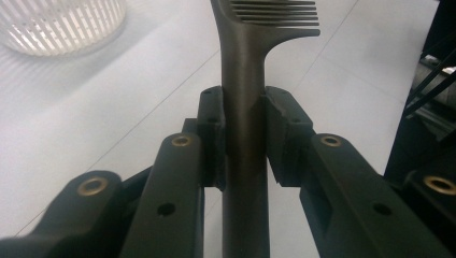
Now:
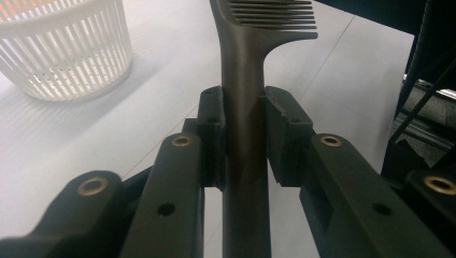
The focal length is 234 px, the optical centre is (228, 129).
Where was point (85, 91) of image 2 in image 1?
[73, 46]
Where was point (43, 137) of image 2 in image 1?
[27, 95]
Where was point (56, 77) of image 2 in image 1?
[39, 29]
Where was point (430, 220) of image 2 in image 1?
on the gripper
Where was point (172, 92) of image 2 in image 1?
[171, 53]
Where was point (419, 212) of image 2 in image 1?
on the gripper
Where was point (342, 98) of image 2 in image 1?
[355, 67]
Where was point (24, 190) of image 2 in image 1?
[8, 152]
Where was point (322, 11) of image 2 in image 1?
out of view
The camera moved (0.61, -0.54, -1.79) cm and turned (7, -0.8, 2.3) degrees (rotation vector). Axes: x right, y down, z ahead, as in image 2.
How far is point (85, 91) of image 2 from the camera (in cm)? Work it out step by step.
Match in image 1: (73, 46)
Lens distortion: small
With the camera's turn undone = (73, 46) rotated by (-7, 0.8, -2.3) degrees = (80, 83)
Disparity in y = 83 - 91 = -8 px, too small to triangulate
Depth by eye ≈ 24.3 cm
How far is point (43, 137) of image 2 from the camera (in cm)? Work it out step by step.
Match in image 1: (27, 95)
Lens distortion: small
With the camera's turn undone = (27, 95) rotated by (-7, 0.8, -2.3) degrees = (34, 132)
Disparity in x = 34 - 43 = -9 px, too small to triangulate
Depth by eye ≈ 22.1 cm
